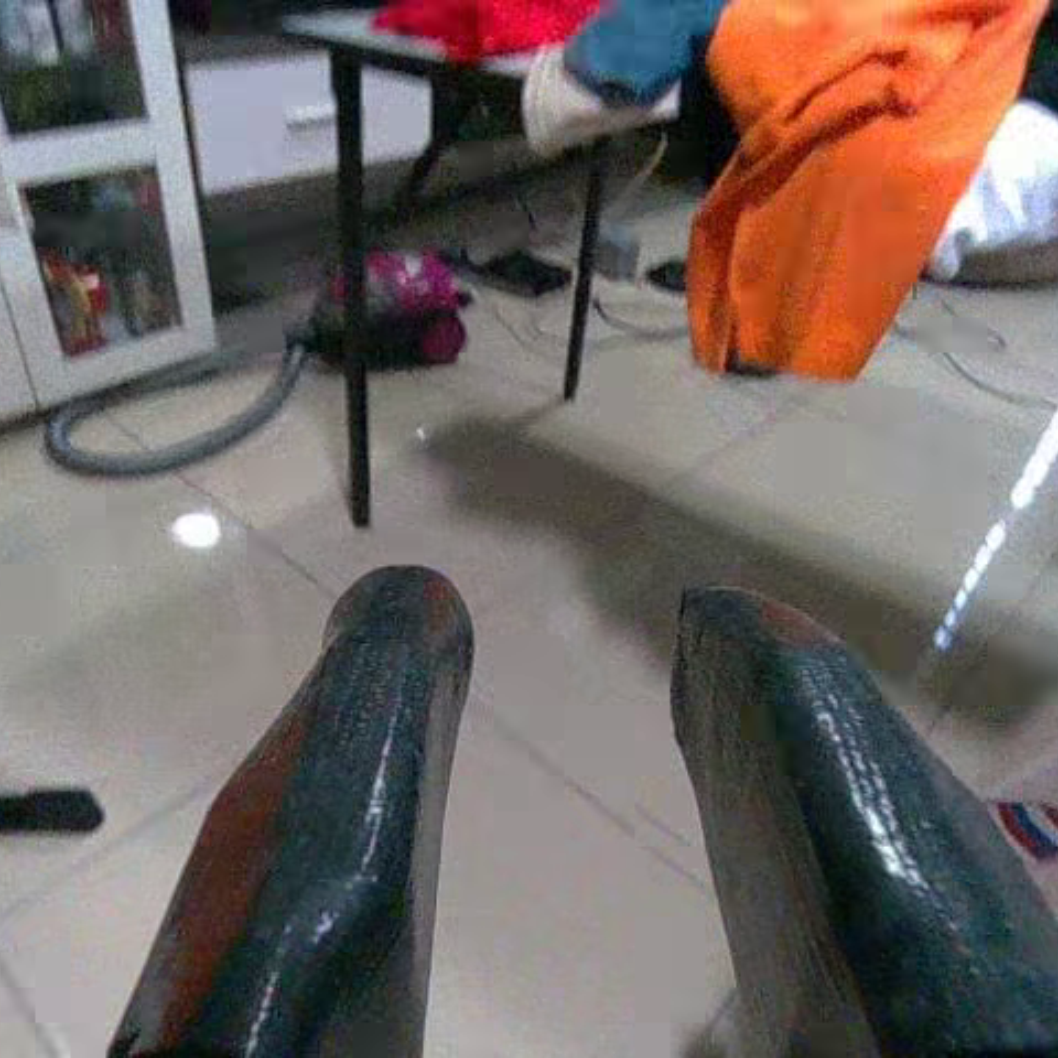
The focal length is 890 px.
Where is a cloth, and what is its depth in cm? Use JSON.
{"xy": [633, 54], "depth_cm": 73.6}
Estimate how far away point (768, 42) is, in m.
0.667
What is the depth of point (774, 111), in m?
0.652
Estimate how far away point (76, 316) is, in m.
1.453
